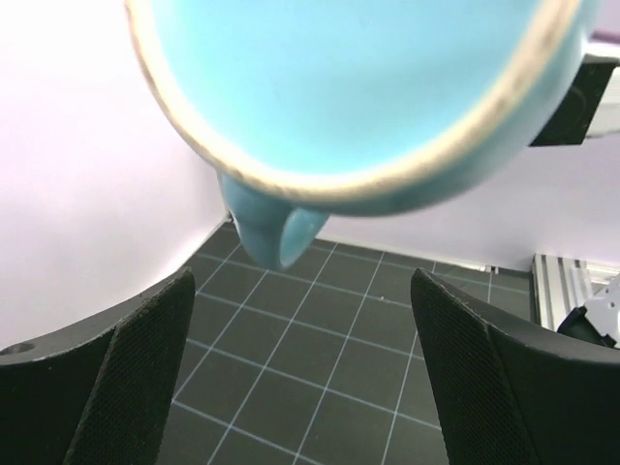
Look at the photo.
Need depth of the spot at <550, 332> from the camera. Report lengths in cm. Number only. -> 8.7
The spot at <412, 248> or the spot at <131, 410>: which one is nearer the camera? -> spot at <131, 410>
What distance separates the spot at <240, 363> from the camera in cm? Number only. -> 63.2
Please report the distance between the lens and the spot at <592, 251>. Report lengths in cm. Number only. -> 73.9
Say the depth of the spot at <74, 437>. Report lengths in cm. Number only. -> 7.5
how far is it the spot at <74, 437> to the spot at <487, 291>
Report lengths in cm. Number only. -> 75.4
Report the depth value at the spot at <487, 291>. Report lengths in cm. Number only. -> 72.1
Measure the straight-line distance from the spot at <550, 332> to the spot at <131, 410>. Report lengths in cm. Number only. -> 10.6
